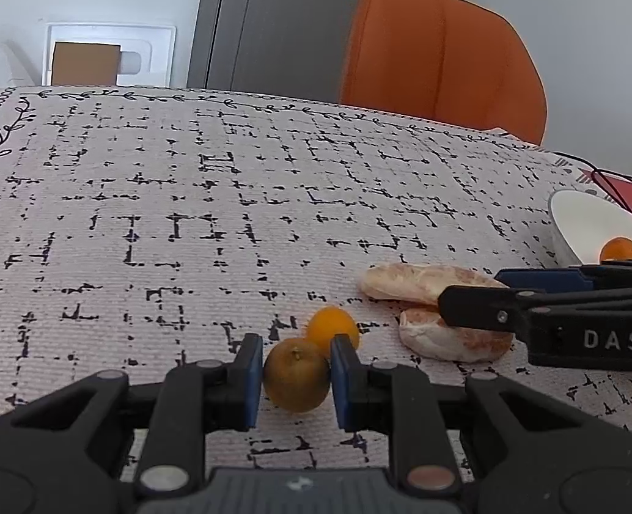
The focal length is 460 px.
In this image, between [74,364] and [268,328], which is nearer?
[74,364]

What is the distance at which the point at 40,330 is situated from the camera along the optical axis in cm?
16.4

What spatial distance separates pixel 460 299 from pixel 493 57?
0.776 m

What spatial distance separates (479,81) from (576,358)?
0.799m

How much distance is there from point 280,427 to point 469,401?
0.096 metres

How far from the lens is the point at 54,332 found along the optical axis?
16.6cm

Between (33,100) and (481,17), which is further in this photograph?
(481,17)

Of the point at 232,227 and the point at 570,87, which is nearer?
the point at 232,227

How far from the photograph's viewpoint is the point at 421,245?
28.9 cm

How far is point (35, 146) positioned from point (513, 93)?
0.835m

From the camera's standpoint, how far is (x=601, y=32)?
0.901 m

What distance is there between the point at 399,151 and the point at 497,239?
12.6 cm

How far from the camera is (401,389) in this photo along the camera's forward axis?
9.4 cm

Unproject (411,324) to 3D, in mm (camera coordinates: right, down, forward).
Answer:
(46, 32, 215)

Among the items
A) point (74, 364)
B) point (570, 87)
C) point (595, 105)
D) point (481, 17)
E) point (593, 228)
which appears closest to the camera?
point (74, 364)

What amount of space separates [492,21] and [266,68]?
0.991 meters

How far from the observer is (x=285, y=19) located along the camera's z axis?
1477 mm

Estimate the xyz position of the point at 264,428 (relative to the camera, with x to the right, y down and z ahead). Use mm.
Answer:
(-20, 67, 167)

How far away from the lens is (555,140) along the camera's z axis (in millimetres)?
1106

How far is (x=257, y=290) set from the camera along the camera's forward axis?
21.7cm

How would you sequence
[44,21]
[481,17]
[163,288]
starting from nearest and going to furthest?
[163,288]
[481,17]
[44,21]

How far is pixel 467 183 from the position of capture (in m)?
0.388

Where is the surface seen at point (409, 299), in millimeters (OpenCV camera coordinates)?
(47, 22, 225)
